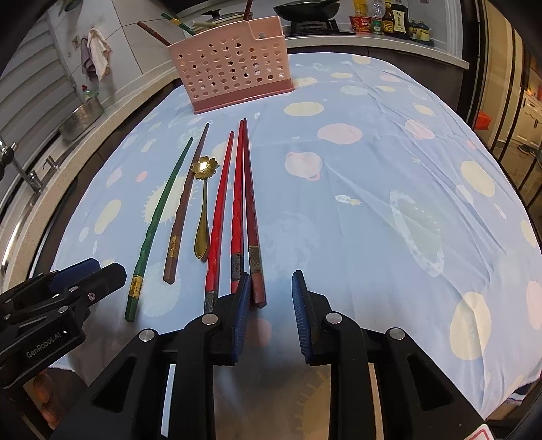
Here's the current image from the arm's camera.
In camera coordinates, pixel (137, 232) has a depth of 17.9 cm.
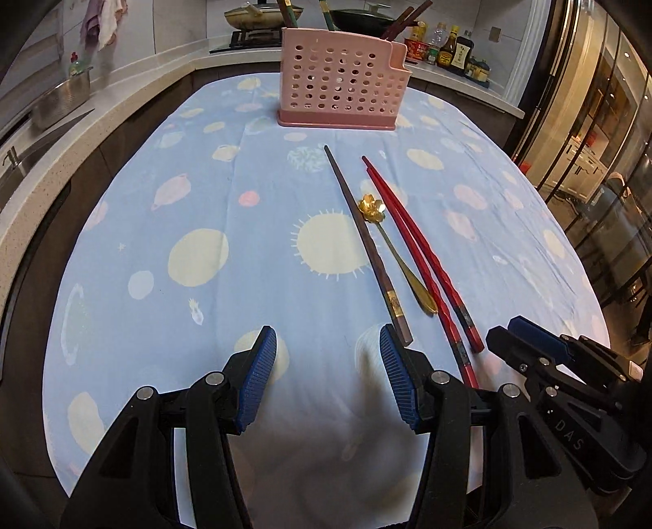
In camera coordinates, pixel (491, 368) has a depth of 14.7 cm.
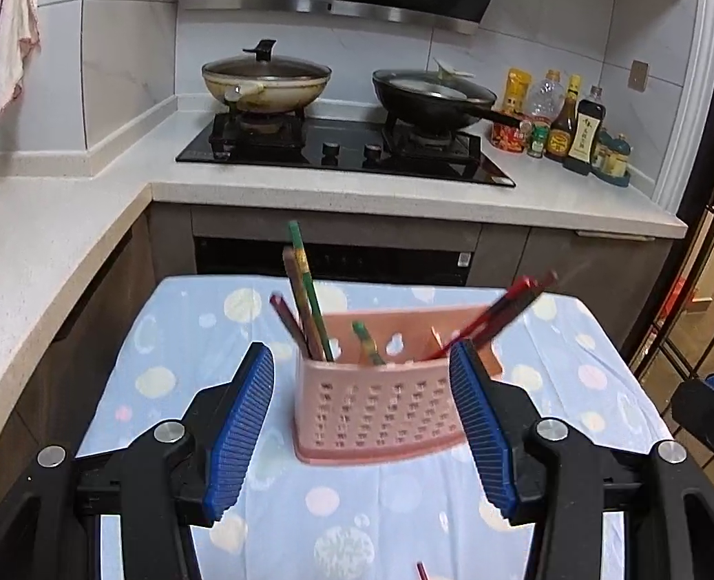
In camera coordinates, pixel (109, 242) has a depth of 56.5 cm.
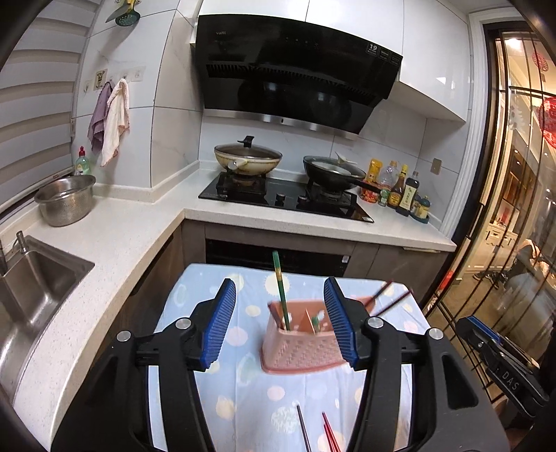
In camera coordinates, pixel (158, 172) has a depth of 71.5 cm.
